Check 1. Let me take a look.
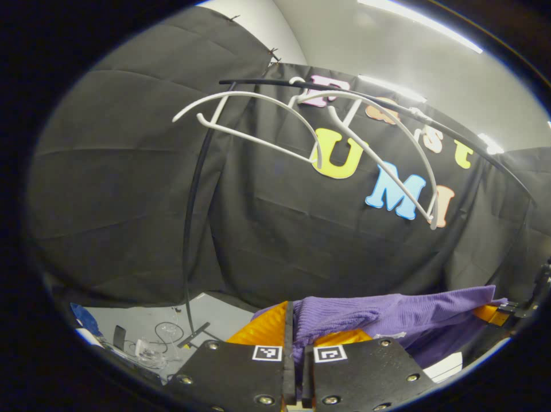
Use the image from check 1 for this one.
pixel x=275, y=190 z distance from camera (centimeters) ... 111.4
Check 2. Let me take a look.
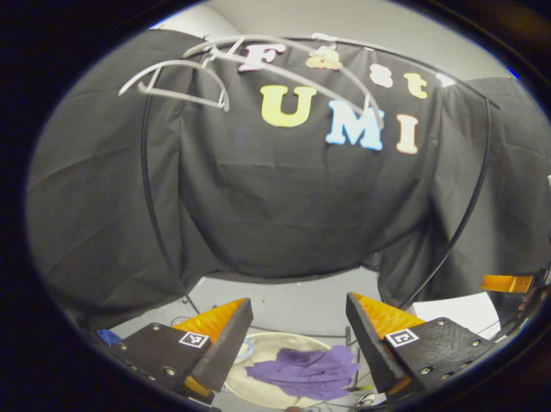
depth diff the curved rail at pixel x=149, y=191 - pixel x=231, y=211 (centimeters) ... -64.7
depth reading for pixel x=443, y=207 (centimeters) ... 82.2
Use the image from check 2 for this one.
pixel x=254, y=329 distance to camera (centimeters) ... 85.5
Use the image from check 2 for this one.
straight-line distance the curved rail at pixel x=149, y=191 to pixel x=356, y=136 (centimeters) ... 116.5
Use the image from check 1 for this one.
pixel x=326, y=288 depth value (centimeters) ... 112.1
